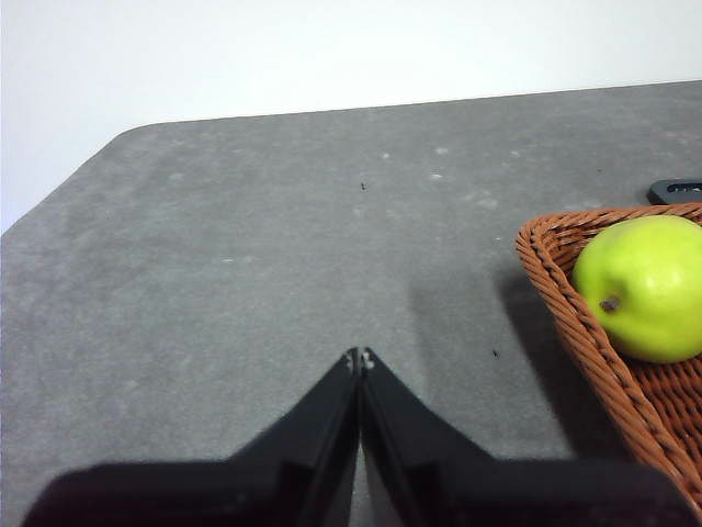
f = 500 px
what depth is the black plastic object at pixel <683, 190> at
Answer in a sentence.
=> That's 442 millimeters.
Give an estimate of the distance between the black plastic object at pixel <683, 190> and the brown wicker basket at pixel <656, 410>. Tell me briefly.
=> About 286 millimeters, straight-line.
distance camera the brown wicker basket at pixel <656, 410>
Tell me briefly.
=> Close to 236 millimeters.
